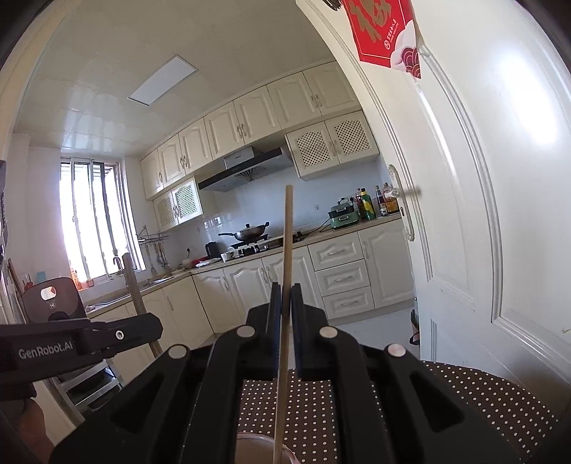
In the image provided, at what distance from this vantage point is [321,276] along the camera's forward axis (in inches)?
65.52

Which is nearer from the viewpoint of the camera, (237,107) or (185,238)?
(237,107)

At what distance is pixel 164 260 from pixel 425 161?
2.61m

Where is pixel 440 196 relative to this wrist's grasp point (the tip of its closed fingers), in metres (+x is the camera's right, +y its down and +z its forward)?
(0.349, -0.121, 0.277)

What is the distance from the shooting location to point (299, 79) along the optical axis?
1.65 m

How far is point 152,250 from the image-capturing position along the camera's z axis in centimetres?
218.9

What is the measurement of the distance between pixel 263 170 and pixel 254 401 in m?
1.95

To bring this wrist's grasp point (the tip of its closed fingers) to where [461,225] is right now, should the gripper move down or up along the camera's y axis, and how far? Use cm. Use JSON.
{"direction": "up", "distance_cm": 5.5}

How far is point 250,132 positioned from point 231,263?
1.18 meters

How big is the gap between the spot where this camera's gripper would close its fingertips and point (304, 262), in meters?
1.57

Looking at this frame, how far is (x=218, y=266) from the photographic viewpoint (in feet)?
6.22

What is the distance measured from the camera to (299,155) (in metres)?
1.85

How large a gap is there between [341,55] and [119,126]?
2.03 meters

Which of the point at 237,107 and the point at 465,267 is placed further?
the point at 237,107

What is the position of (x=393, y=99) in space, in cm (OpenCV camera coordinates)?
(27.9, -35.0, 44.6)

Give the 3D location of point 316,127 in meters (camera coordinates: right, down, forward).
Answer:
(0.275, -0.941, 1.778)

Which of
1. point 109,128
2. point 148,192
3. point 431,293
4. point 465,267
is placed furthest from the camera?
point 148,192

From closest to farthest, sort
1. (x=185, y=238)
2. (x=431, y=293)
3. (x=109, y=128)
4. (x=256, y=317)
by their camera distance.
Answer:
1. (x=256, y=317)
2. (x=431, y=293)
3. (x=109, y=128)
4. (x=185, y=238)

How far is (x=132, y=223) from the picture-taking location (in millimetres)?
2011

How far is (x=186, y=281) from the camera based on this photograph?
189.3 cm

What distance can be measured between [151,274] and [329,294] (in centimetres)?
186.4

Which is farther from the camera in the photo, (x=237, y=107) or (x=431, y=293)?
(x=237, y=107)

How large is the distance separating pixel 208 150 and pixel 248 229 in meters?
0.87

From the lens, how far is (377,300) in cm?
157.5

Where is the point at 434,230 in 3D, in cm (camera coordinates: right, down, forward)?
(38.6, -1.0, 48.3)

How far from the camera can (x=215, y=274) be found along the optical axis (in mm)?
1911

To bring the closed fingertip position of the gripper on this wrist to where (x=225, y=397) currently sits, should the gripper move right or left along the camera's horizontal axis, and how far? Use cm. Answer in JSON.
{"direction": "left", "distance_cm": 1.8}
